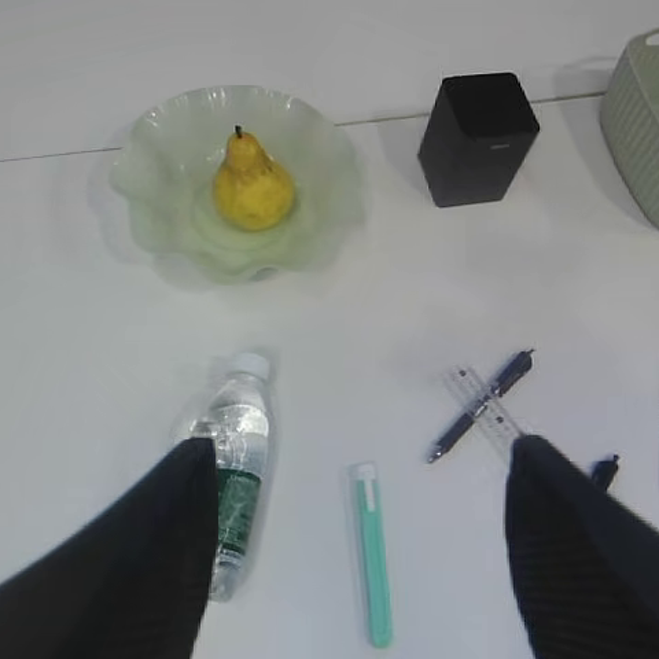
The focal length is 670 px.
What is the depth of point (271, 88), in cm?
72.7
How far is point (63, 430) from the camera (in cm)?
52.9
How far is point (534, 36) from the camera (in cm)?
82.2
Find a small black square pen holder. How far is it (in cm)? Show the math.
Location: (482, 126)
Opposite edges: (470, 76), (486, 201)
Span in pixels = sqrt((486 - 470)**2 + (201 - 76)**2) = 126 px
Real span ~ 12.2 cm
Distance = focal length * real span / span in pixels = 670 * 12.2 / 126 = 64.9 cm
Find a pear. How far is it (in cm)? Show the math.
Location: (254, 191)
Opposite edges: (223, 159), (279, 220)
Span in pixels = sqrt((279 - 223)**2 + (220 - 159)**2) = 83 px
Real span ~ 7.1 cm
Distance = focal length * real span / span in pixels = 670 * 7.1 / 83 = 57.3 cm
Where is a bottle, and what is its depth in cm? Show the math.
Location: (238, 415)
Opposite edges: (234, 359), (243, 562)
Span in pixels = sqrt((243 - 234)**2 + (562 - 359)**2) = 203 px
Real span ~ 15.1 cm
Distance = focal length * real span / span in pixels = 670 * 15.1 / 203 = 49.8 cm
